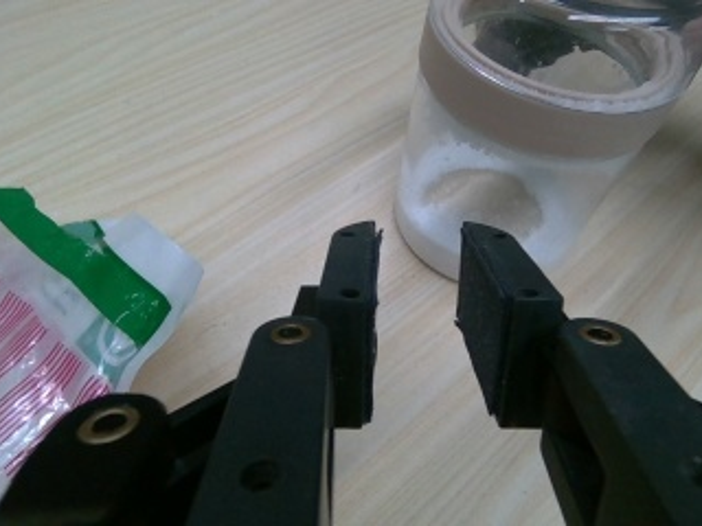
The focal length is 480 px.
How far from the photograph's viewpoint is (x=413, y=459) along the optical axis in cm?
15.9

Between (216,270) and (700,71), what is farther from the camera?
(700,71)

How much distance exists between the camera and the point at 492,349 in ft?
0.273

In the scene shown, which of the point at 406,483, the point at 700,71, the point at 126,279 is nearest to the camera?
the point at 126,279

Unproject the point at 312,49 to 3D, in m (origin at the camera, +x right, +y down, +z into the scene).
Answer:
(-0.022, -0.126, 0.282)

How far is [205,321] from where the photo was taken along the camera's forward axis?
7.26 inches

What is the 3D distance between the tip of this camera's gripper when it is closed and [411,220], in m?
0.085

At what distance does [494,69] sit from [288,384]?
10.4cm

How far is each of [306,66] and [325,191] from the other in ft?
0.312

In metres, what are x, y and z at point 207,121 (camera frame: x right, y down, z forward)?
(-0.071, -0.071, 0.244)

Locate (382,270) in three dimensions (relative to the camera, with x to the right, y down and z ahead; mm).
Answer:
(14, 3, 199)

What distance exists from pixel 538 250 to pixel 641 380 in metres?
0.125

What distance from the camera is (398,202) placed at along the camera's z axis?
202 millimetres

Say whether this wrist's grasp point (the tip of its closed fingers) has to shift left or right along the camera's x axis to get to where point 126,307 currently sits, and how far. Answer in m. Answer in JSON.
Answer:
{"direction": "left", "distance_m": 0.069}

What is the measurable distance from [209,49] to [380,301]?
18.7cm

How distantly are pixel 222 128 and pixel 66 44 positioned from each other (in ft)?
0.365

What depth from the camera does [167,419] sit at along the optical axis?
2.50 inches

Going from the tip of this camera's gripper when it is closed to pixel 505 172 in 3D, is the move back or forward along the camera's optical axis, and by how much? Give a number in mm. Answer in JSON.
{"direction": "forward", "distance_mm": 37}

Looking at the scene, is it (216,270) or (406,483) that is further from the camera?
(216,270)

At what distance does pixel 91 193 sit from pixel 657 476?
22.9cm

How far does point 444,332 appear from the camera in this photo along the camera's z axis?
185mm

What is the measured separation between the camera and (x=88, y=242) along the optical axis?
12.8 cm

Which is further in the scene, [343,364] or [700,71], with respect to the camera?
[700,71]

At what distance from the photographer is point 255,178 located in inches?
8.83

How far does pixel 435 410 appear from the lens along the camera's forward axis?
0.552ft

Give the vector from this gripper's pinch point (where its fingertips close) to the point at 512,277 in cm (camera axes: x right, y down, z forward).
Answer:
(1.1, 0.1, -2.7)

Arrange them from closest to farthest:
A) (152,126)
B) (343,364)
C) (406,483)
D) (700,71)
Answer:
(343,364) → (406,483) → (152,126) → (700,71)
